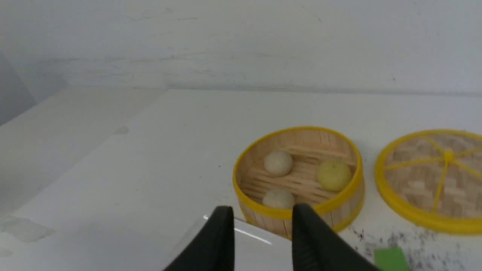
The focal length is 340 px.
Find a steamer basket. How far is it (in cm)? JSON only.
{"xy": [315, 144], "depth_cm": 65.8}
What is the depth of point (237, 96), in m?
1.000
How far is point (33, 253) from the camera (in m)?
0.662
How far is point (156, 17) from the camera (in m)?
1.002
